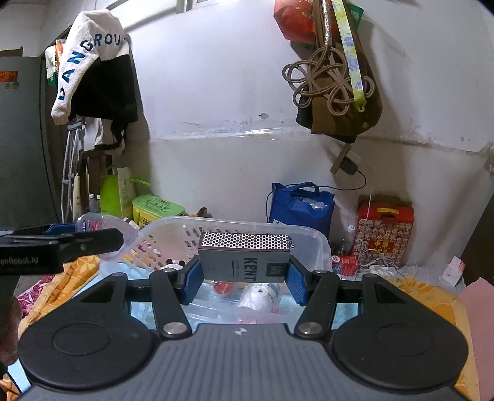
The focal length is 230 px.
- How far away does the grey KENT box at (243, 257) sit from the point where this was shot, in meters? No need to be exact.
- Approximately 0.13 m.
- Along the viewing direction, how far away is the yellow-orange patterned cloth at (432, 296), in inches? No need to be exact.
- Its depth is about 21 in.
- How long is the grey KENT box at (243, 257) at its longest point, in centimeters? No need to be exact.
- 5 cm.
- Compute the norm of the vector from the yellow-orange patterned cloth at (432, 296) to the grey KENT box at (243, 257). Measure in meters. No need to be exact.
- My estimate is 0.80 m.
